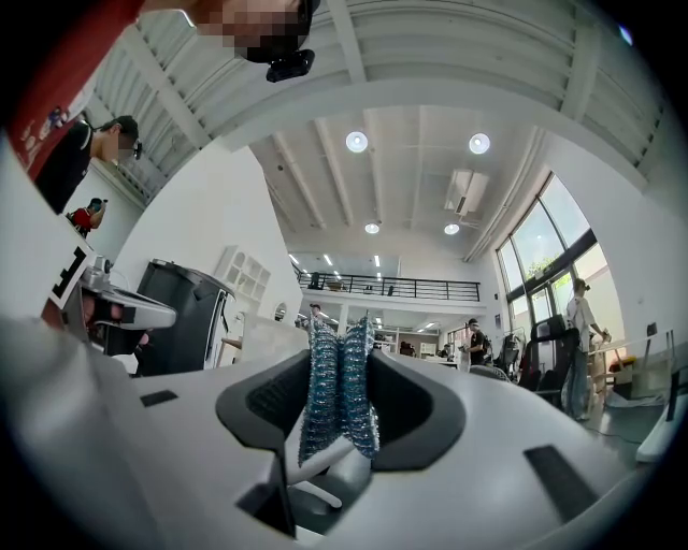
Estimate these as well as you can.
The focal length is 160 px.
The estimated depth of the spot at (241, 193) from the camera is 7.1 feet.
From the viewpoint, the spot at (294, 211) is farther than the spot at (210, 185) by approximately 13.1 feet.
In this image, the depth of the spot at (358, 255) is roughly 18.0 feet.
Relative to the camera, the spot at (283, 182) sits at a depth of 14.9 feet.
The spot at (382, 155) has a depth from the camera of 11.2 feet.
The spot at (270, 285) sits 9.7 feet from the camera.
